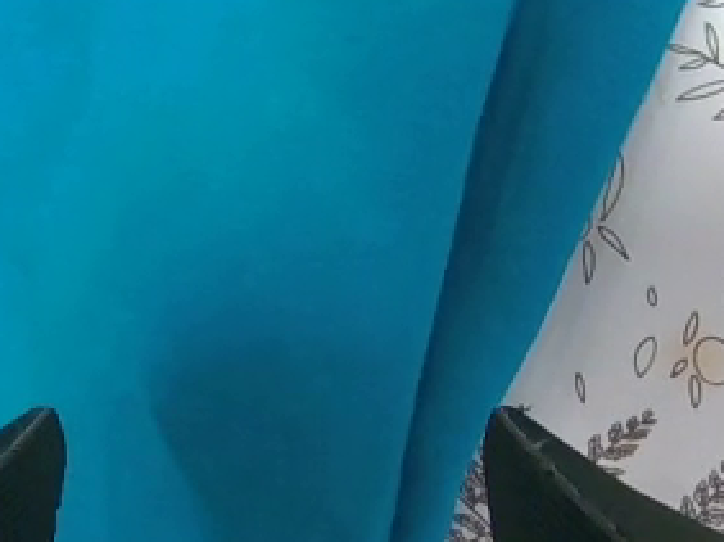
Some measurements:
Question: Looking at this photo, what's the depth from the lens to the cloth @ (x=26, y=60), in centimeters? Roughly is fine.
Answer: In this image, the depth of the cloth @ (x=26, y=60) is roughly 18 cm.

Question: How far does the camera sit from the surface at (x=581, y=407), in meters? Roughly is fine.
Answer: The surface at (x=581, y=407) lies at roughly 0.18 m from the camera.

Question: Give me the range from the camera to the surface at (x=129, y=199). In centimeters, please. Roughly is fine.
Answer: In camera coordinates, the surface at (x=129, y=199) has a depth of 17 cm.

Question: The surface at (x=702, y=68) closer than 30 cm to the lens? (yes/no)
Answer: yes

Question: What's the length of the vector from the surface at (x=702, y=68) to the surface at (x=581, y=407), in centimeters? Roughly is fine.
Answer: Measured in 3D, the distance from the surface at (x=702, y=68) to the surface at (x=581, y=407) is 6 cm.

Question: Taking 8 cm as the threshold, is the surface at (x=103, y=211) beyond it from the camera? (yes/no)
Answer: yes

